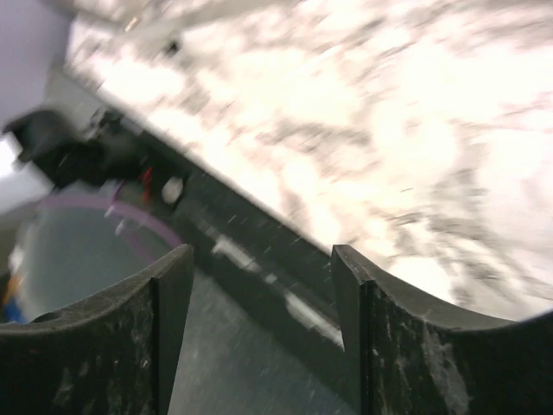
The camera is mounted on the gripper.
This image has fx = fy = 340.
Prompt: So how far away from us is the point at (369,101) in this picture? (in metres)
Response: Maybe 0.302 metres.

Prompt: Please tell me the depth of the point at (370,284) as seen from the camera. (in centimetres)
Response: Around 9.7 centimetres.

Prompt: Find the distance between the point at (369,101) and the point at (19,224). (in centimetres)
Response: Looks like 72.0 centimetres.

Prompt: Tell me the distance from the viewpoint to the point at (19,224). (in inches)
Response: 26.6 inches or so.

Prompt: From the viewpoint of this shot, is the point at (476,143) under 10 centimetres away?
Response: No.

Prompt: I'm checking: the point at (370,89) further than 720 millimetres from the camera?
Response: No.

